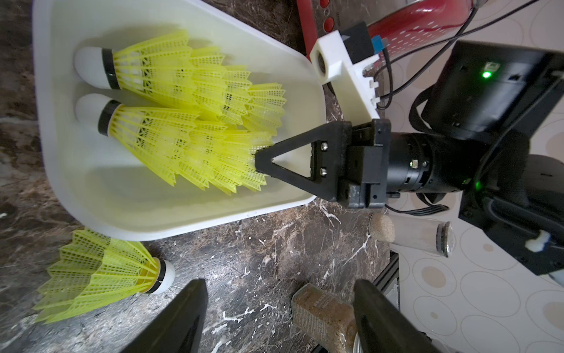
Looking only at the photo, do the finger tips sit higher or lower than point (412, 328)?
higher
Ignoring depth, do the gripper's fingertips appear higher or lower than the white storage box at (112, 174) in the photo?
lower
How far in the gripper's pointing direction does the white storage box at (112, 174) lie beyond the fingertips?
84 mm
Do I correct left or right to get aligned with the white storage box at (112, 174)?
left
